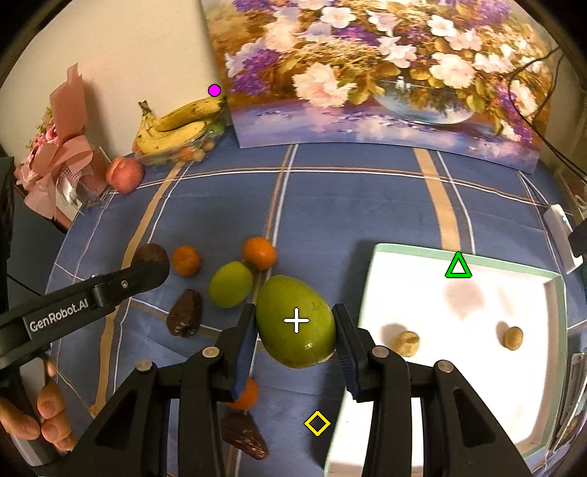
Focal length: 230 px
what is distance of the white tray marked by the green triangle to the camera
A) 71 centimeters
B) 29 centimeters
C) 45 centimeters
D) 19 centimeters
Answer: D)
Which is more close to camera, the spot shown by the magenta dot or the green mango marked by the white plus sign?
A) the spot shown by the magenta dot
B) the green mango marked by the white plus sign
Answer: B)
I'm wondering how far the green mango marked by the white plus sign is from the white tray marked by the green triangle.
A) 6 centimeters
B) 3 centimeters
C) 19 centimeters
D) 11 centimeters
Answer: C)
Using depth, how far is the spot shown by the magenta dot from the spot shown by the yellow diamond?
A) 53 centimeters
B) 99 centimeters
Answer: A)
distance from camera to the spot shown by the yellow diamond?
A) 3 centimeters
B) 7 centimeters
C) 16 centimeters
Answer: C)
